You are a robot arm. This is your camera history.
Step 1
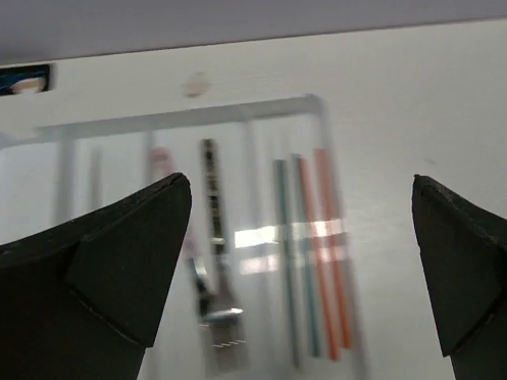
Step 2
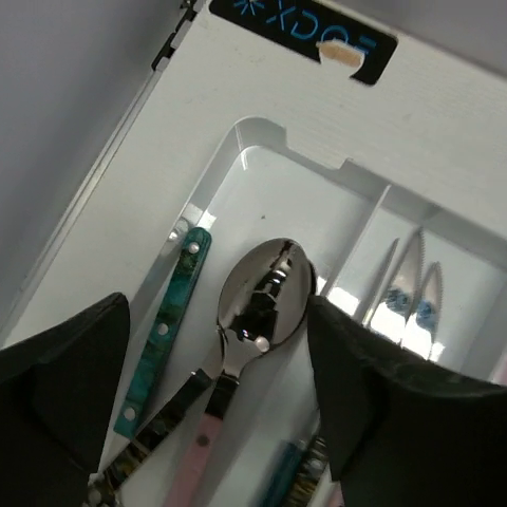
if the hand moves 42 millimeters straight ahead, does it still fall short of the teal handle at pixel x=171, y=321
no
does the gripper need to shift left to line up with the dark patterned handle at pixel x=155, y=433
yes
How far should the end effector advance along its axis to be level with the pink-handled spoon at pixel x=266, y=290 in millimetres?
31 millimeters
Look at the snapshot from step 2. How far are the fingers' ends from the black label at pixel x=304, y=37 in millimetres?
178 millimeters
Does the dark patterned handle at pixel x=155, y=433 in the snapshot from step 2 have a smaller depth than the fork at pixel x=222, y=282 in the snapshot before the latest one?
yes
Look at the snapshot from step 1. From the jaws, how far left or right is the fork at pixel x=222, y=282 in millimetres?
left 79 millimeters
